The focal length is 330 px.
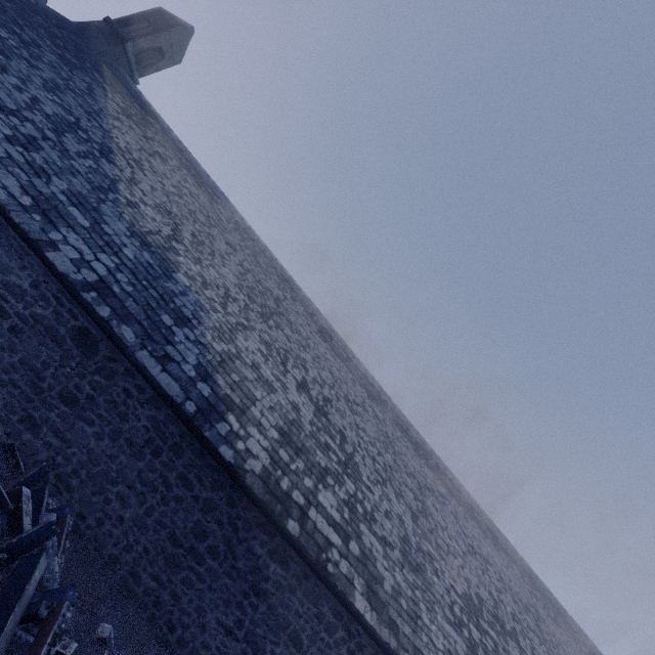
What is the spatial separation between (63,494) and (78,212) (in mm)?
5786

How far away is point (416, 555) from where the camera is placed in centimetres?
942

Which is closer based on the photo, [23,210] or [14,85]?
[23,210]

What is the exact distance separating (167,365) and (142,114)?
1186cm

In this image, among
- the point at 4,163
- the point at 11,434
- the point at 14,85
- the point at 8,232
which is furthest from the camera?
the point at 14,85

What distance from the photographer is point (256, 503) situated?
642 centimetres

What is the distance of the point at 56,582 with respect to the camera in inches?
175

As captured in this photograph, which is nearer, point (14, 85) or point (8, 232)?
point (8, 232)

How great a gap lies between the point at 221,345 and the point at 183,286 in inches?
74.3

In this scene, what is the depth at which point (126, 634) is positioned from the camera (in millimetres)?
5059

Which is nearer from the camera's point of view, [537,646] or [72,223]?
[72,223]

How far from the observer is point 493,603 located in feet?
36.6

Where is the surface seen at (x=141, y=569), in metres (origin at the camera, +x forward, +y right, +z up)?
(5.79, -3.28, -4.28)

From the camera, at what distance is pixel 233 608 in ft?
20.1

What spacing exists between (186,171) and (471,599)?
18.0 meters

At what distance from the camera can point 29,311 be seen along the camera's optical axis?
5.98 m

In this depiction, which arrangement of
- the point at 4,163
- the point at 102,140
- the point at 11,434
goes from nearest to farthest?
the point at 11,434, the point at 4,163, the point at 102,140

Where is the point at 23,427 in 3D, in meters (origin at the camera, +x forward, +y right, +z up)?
(5.64, -5.24, -1.72)

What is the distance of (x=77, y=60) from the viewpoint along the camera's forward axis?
11375 millimetres

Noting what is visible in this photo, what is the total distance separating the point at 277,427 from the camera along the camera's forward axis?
8.06 metres

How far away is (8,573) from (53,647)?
1051 mm

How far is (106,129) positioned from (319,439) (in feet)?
37.7

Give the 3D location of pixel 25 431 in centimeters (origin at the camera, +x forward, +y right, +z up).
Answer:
(564, -521, -179)
